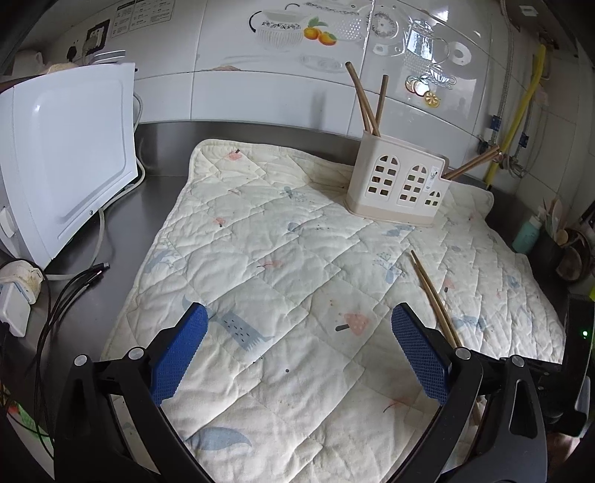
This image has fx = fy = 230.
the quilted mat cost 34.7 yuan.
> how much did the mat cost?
the mat cost 34.7 yuan.
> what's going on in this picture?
a two-fingered gripper with blue pads is over a quilted mat on a kitchen counter, with a white holder and some chopsticks on the mat.
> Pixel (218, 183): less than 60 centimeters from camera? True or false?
true
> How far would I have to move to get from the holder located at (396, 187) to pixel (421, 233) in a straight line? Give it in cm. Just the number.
10.3
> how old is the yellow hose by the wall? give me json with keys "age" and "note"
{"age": null, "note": "can't tell the hose's age from a photo"}
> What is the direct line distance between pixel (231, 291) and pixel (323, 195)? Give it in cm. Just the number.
27.7
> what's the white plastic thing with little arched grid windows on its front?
a chopstick or utensil holder
